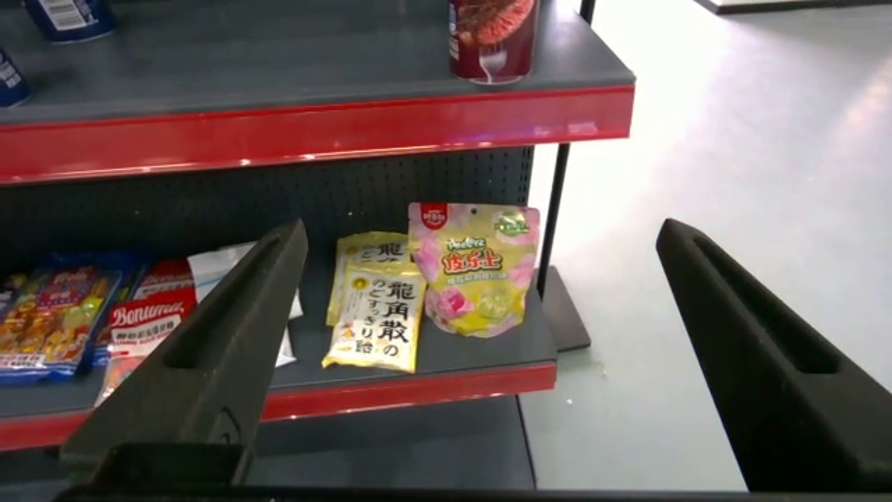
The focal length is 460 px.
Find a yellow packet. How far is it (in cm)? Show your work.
Position in the image: (383, 301)
Edge pixels: (341, 312), (419, 322)
Span in the image = √((419 - 341)² + (322 - 312)²) = 79 px
True span ≈ 11.8 cm
Depth = focal length · true span / span in the image = 460 · 11.8 / 79 = 68.7 cm
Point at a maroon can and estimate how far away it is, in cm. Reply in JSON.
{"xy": [491, 34], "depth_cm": 32.0}
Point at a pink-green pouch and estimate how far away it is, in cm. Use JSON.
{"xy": [474, 265], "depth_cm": 62.6}
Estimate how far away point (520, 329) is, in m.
0.71
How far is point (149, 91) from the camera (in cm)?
35.4
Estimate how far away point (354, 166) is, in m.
0.75
